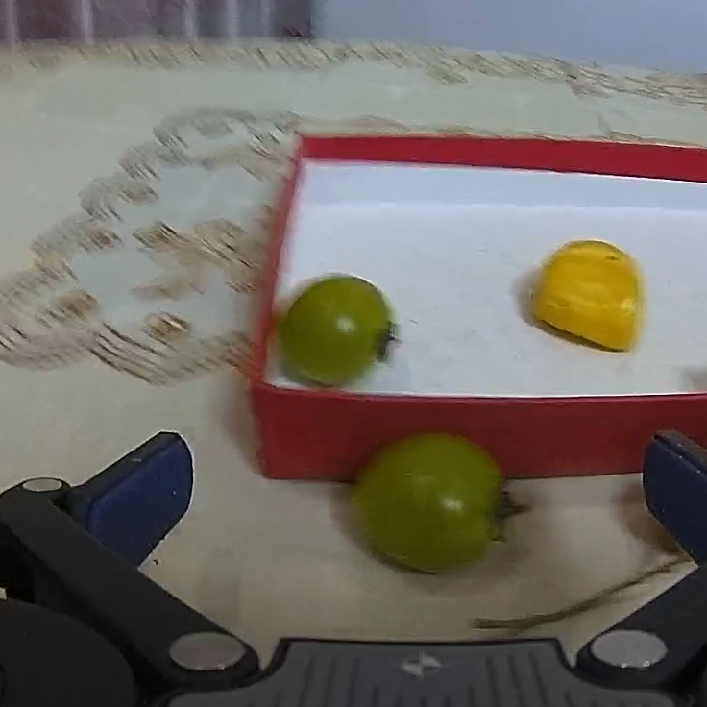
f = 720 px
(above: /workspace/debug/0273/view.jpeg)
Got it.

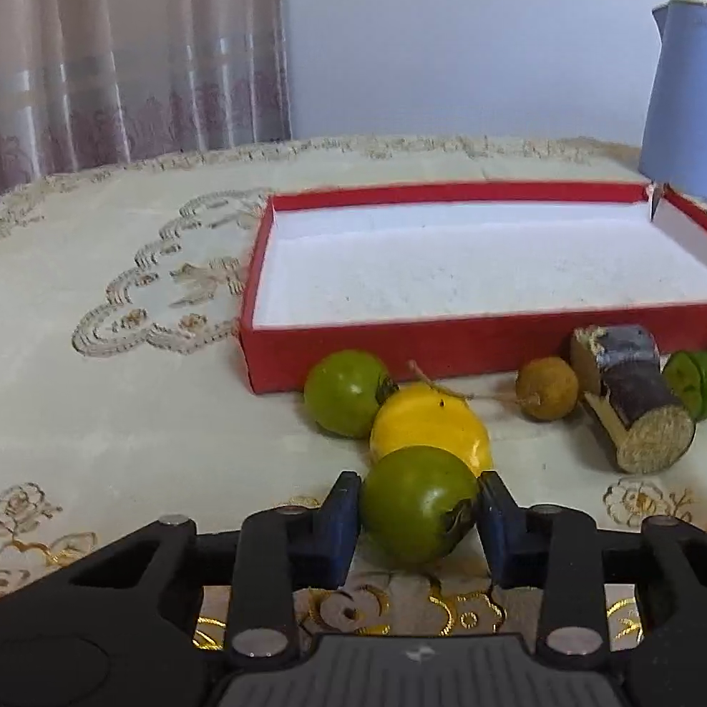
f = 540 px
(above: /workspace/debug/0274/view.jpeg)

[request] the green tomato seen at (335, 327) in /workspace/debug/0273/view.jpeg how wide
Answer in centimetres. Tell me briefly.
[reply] About 3.9 centimetres, judging by the image.
